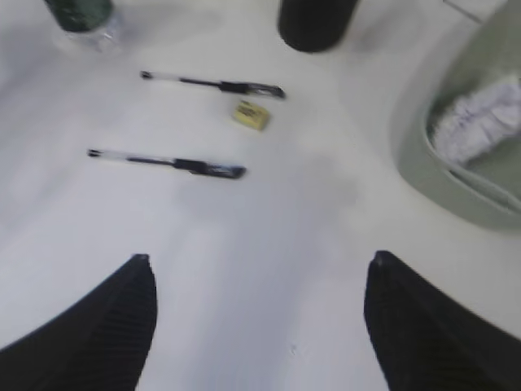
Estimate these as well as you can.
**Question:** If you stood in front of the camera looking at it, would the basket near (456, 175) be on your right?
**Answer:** No.

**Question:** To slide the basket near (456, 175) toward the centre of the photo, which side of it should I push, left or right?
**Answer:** Right.

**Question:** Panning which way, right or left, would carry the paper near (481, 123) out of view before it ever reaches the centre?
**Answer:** Left.

